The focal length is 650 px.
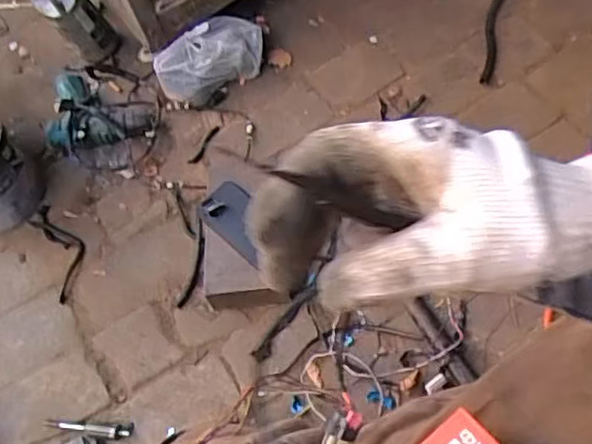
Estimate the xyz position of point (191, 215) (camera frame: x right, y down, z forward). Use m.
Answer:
(-0.162, -0.010, 1.013)

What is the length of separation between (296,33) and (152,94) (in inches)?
11.05

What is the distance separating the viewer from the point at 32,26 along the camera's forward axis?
4.113 ft

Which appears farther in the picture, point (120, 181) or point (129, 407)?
point (120, 181)

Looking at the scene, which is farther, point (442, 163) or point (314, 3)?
point (314, 3)

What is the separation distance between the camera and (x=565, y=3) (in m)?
1.16

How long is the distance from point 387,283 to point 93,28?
97.9 centimetres

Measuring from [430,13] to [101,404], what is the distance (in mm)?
870

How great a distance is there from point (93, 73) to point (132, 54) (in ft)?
0.48

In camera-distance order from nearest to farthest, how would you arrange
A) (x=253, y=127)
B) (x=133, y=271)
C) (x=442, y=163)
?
(x=442, y=163) < (x=133, y=271) < (x=253, y=127)

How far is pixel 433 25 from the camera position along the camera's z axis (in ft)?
3.84

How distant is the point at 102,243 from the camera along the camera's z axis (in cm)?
101.4

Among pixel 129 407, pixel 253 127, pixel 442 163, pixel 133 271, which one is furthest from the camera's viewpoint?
pixel 253 127

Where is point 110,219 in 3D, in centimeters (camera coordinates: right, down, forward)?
(-29.4, -0.4, 103.4)

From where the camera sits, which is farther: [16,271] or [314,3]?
[314,3]

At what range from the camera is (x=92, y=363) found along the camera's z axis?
3.017 feet

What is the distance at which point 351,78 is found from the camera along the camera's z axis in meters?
1.14

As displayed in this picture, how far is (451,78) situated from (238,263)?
508 mm

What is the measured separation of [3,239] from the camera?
1032mm

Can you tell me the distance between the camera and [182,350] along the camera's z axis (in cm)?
91.5

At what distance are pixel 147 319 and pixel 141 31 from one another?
1.489 ft

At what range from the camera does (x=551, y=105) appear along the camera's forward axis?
1.05m

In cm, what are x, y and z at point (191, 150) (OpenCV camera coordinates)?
(-17.1, -11.7, 107.4)
